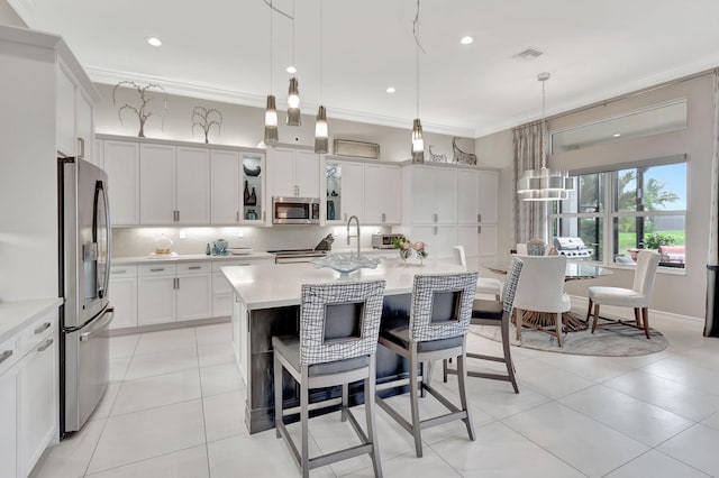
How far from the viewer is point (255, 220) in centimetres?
519

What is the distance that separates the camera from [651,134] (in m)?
4.86

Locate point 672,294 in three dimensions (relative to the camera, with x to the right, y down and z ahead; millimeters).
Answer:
(4081, 725, 4723)

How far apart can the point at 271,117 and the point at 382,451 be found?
2349 mm

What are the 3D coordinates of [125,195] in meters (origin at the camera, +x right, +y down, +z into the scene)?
(-2.90, -0.53, 4.48)

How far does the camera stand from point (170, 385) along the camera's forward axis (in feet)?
9.74

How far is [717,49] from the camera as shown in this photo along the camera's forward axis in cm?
402

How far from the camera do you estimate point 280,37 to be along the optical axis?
3.71m

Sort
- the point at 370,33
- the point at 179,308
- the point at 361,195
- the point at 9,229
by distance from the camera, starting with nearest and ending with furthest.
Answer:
the point at 9,229 → the point at 370,33 → the point at 179,308 → the point at 361,195

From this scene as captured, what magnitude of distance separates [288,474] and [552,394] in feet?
6.81

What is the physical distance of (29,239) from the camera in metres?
2.07

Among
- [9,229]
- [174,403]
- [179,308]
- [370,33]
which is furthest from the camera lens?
[179,308]

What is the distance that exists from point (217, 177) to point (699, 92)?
6.15 metres

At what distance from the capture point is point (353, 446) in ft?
7.12

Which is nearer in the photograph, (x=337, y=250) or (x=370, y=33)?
(x=370, y=33)

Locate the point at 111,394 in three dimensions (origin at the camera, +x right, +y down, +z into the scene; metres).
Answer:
(-1.92, 1.20, 2.80)

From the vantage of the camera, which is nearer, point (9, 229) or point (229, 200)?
point (9, 229)

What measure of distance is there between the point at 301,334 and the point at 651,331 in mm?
4573

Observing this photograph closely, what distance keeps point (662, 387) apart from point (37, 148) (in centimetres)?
468

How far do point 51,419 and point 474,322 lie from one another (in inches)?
109

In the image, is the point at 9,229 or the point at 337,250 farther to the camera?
the point at 337,250

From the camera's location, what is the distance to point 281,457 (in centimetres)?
206

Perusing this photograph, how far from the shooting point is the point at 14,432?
5.32 ft
